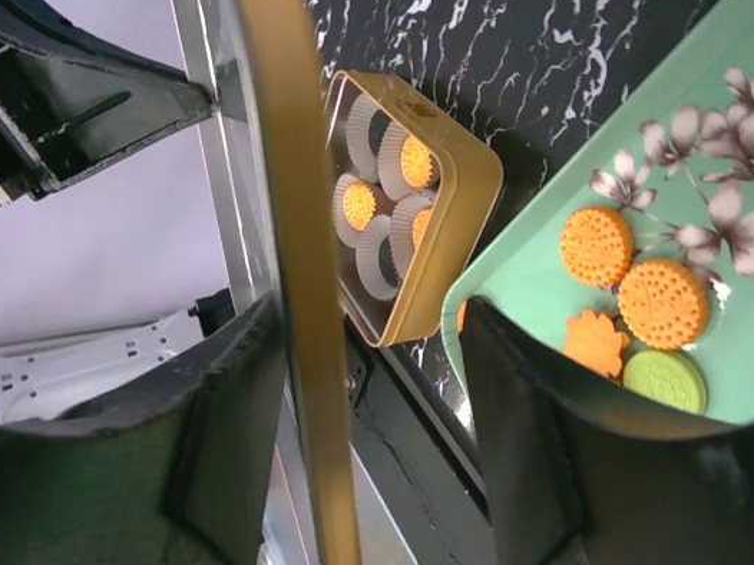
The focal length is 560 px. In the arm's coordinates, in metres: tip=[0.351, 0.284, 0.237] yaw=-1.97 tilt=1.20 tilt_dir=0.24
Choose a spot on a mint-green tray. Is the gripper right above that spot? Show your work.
Mint-green tray: pixel (726, 191)
Going straight down, the gripper lands at: (753, 256)
Offset right in the image ≈ -0.013 m
Offset up in the image ≈ 0.033 m
Image right, in the arm's axes = (cos(yaw), sin(yaw)) = (cos(-1.97), sin(-1.97)) = (-0.389, -0.921)
Image up, in the arm's axes = (-sin(yaw), cos(yaw)) = (0.921, -0.389)
Move = offset right · image right + offset up · image up = -0.013 · (-0.389, -0.921) + 0.033 · (0.921, -0.389) = (0.035, -0.001) m
Target = tip + move = (0.351, 0.284) + (0.035, -0.001) = (0.386, 0.283) m
Length of the move = √(0.035² + (-0.001)²) = 0.035 m
Lined up (within 0.02 m)? 0.035 ≥ 0.02, so no
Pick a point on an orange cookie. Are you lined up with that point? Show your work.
Orange cookie: pixel (662, 300)
Going straight down, the gripper lands at: (753, 256)
Offset right in the image ≈ -0.040 m
Offset up in the image ≈ -0.024 m
Image right, in the arm's axes = (cos(yaw), sin(yaw)) = (cos(-1.97), sin(-1.97)) = (-0.389, -0.921)
Image up, in the arm's axes = (-sin(yaw), cos(yaw)) = (0.921, -0.389)
Move = offset right · image right + offset up · image up = -0.040 · (-0.389, -0.921) + (-0.024) · (0.921, -0.389) = (-0.007, 0.046) m
Target = tip + move = (0.351, 0.284) + (-0.007, 0.046) = (0.344, 0.330) m
Length of the move = √((-0.007)² + 0.046²) = 0.047 m
Lined up (within 0.02 m)? 0.047 ≥ 0.02, so no
